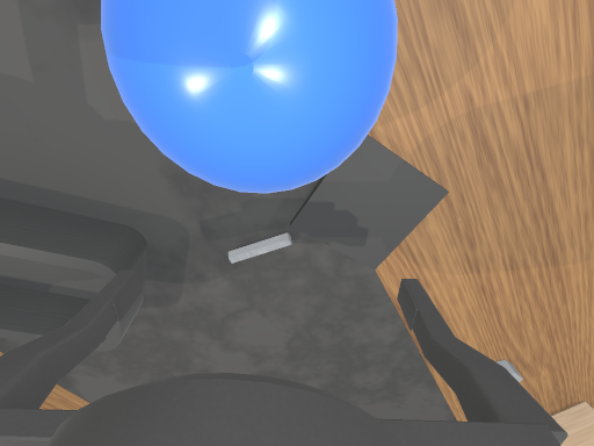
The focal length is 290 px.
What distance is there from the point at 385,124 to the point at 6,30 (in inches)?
5.52

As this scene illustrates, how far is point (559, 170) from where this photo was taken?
5.37 inches

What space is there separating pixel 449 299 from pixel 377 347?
5.6 centimetres

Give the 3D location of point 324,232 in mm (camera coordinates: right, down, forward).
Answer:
(13, 5, 142)

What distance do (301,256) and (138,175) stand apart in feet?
0.276

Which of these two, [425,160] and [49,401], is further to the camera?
[49,401]

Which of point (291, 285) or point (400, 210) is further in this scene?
point (291, 285)

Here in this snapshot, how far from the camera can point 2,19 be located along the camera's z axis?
0.098 metres

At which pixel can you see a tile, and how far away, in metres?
(368, 203), 0.135 metres

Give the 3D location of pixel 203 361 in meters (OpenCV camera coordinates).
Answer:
(-0.061, 0.091, 0.192)

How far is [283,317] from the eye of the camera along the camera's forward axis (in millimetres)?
175

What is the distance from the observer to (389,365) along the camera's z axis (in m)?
0.202

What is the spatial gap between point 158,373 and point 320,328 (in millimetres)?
115

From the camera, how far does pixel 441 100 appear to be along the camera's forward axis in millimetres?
119

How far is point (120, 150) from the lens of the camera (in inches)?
4.79

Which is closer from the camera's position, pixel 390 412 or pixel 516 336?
pixel 516 336

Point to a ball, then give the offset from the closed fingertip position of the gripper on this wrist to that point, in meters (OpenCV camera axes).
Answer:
[253,83], offset (0.004, -0.048, -0.069)

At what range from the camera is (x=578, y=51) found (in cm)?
11.2

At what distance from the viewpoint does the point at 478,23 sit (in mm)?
106
